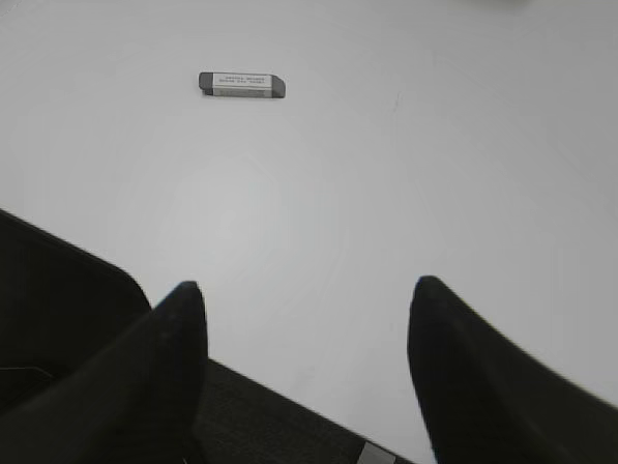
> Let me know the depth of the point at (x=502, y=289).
34.0 centimetres
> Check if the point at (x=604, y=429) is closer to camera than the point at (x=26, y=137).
yes
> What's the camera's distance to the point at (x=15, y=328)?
98.9 centimetres
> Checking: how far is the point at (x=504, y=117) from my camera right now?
39.4 centimetres
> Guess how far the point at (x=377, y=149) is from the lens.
37.5 centimetres
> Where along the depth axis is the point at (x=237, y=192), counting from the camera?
35.5 centimetres
